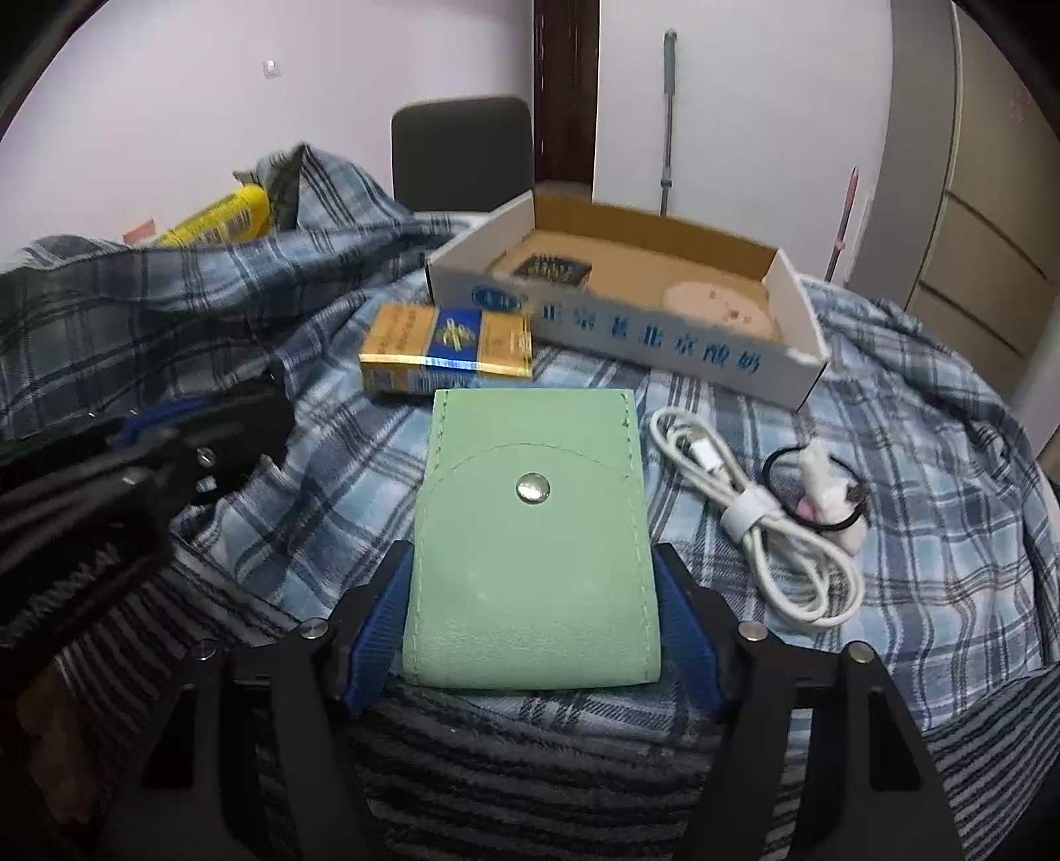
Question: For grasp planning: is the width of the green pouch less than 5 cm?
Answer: Nope

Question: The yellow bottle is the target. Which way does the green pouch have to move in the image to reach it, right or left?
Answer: left

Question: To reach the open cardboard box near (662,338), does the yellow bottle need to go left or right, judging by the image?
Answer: right

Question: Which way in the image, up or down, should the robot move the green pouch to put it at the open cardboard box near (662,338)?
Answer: up

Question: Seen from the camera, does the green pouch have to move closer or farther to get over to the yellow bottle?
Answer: farther

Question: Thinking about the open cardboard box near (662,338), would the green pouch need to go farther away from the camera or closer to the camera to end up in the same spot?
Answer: farther

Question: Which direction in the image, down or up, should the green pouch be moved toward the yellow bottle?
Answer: up

